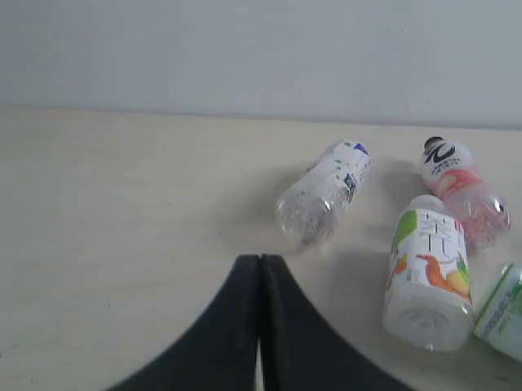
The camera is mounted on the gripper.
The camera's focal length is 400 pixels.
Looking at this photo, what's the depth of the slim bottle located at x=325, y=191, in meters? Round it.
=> 0.41 m
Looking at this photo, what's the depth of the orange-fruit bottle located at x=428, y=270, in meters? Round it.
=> 0.32 m
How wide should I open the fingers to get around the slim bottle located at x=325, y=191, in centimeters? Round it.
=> 6 cm
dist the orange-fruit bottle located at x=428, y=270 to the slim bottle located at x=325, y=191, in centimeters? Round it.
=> 12 cm
